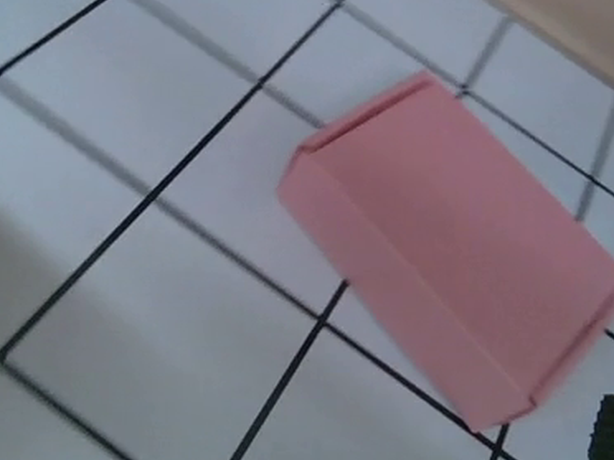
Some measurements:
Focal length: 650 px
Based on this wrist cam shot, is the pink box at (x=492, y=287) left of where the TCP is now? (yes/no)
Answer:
No.
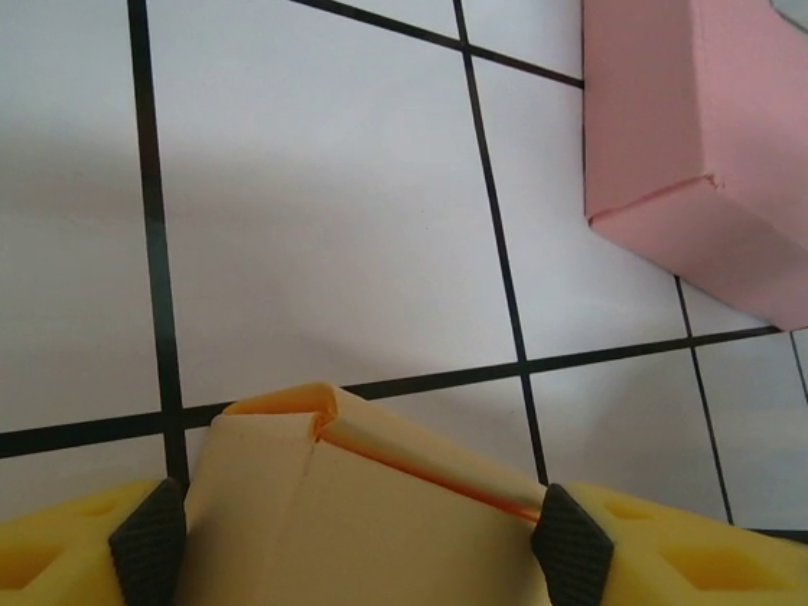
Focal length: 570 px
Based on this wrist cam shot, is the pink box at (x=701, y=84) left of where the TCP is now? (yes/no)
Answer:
No.
